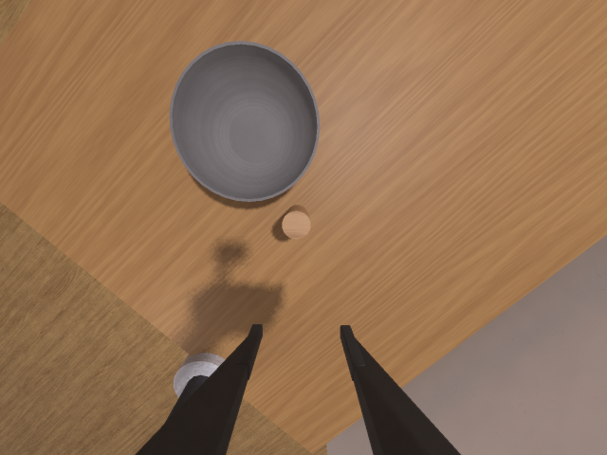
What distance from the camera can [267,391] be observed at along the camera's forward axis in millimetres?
362

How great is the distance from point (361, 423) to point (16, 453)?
2.32 m

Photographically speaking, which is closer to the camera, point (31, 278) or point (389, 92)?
point (389, 92)

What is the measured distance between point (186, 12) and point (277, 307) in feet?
1.31

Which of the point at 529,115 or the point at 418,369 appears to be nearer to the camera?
the point at 529,115

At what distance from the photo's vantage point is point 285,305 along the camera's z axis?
13.03 inches

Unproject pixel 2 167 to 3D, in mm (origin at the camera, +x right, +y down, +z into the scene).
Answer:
(-401, -80, 285)

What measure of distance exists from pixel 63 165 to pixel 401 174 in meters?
0.46

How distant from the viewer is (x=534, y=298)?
37.7 cm

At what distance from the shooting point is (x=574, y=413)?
0.26 m

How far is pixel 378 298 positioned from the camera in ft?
1.09

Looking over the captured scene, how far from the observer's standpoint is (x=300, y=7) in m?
0.26

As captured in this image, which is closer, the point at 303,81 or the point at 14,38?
the point at 303,81

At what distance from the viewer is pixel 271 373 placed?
355 millimetres

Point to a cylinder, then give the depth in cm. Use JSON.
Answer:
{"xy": [296, 222], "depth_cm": 23.0}

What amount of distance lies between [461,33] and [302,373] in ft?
1.73

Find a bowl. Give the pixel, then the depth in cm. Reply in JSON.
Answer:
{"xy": [244, 120], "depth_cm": 27.5}

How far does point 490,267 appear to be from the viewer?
32.5cm

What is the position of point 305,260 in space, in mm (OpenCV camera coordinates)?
(4, 49, 317)
